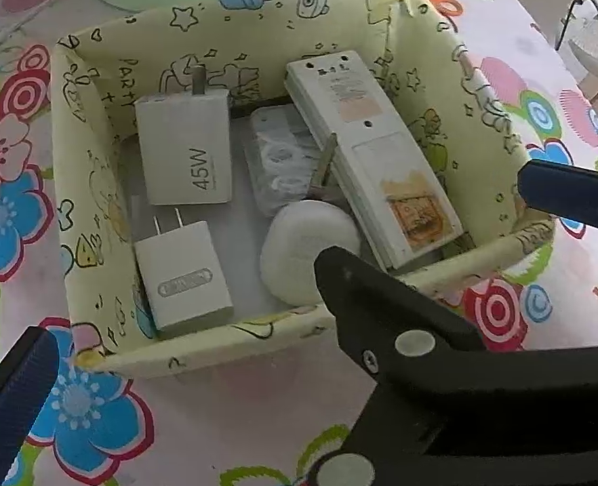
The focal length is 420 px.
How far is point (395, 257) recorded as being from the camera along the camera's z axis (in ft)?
0.615

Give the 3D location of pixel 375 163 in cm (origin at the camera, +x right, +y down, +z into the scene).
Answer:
(3.9, -3.8, 20.0)

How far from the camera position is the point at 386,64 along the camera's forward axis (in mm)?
240

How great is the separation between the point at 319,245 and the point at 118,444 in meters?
0.151

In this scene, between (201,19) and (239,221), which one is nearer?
(201,19)

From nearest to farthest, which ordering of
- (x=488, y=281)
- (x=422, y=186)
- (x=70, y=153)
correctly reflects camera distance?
(x=70, y=153) < (x=422, y=186) < (x=488, y=281)

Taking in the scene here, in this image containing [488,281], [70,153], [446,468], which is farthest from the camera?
[488,281]

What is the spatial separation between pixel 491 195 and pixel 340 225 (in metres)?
0.078

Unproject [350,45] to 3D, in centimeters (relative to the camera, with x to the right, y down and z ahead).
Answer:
(3.4, -11.4, 22.5)

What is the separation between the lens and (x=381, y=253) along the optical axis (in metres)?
0.197

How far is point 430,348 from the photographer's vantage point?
2.71 inches

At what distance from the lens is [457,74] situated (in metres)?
0.191

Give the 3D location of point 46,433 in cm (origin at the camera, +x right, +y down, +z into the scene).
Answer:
(-13.6, 11.2, 18.5)

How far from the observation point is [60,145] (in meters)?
0.139

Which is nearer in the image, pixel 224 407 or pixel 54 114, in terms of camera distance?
pixel 54 114

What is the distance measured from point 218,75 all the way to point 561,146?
29.5 centimetres

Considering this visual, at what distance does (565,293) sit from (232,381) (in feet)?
0.801

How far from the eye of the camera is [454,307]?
0.249 metres

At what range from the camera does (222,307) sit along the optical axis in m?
0.192

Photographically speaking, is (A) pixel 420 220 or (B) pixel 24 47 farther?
(B) pixel 24 47

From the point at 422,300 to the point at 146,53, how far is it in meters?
0.170

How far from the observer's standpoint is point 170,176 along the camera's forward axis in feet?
0.670

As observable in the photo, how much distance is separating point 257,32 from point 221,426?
0.682 feet
